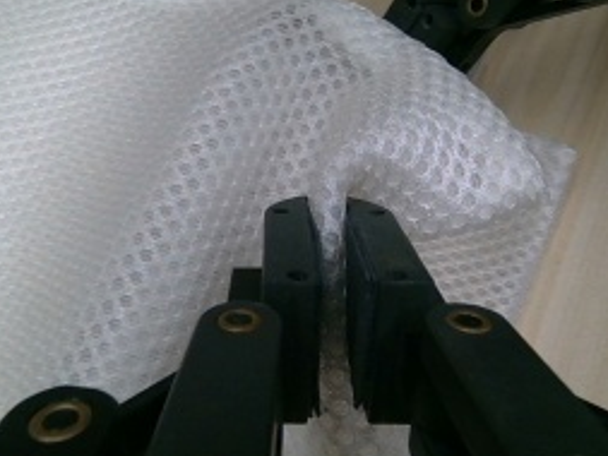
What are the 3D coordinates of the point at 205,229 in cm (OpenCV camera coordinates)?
(-2.1, 0.0, 11.2)

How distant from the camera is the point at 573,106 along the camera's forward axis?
17.6 cm

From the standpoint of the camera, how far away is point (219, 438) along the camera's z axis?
0.175ft

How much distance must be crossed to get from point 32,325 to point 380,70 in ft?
0.32

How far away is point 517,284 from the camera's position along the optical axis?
141 mm

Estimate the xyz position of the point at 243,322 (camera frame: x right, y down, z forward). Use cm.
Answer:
(-0.9, 1.4, 7.6)

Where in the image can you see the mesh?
(80, 135)

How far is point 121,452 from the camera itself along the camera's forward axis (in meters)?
0.06

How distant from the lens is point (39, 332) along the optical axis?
0.380 feet

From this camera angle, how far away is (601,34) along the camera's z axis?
0.617ft

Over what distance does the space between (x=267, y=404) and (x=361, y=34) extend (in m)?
0.09

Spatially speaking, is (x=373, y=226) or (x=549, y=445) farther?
(x=373, y=226)

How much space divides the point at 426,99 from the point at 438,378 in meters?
0.06

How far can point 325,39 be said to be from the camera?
122 mm

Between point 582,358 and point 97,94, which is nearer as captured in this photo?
point 582,358

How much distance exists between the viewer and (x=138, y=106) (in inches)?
6.28

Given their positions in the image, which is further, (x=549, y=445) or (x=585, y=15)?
(x=585, y=15)

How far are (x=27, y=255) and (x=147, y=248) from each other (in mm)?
50
